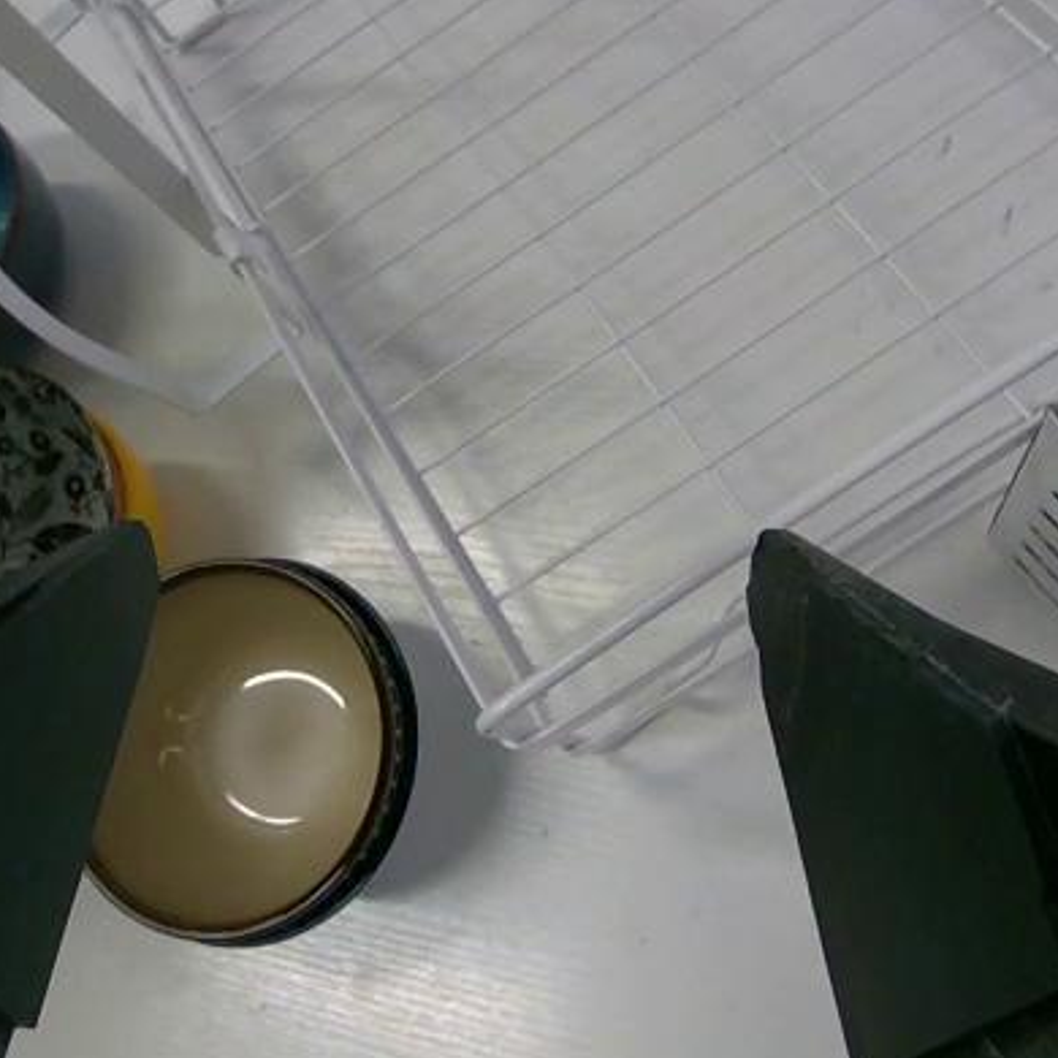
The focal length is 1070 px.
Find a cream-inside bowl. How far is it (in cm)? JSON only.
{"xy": [259, 785], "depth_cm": 37.2}
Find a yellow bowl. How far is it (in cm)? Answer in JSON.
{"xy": [139, 500], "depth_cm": 38.7}
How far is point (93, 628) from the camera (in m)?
0.128
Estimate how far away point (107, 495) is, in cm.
36.9
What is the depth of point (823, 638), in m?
0.116
